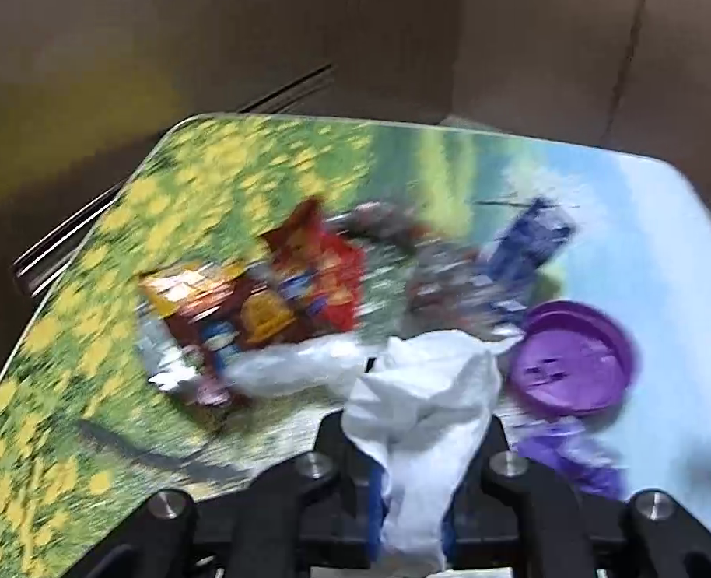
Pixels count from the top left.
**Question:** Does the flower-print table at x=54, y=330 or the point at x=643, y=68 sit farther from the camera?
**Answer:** The point at x=643, y=68.

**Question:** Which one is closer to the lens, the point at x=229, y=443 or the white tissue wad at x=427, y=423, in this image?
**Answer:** The white tissue wad at x=427, y=423.

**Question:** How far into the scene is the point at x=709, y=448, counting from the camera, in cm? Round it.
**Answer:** ~23 centimeters.

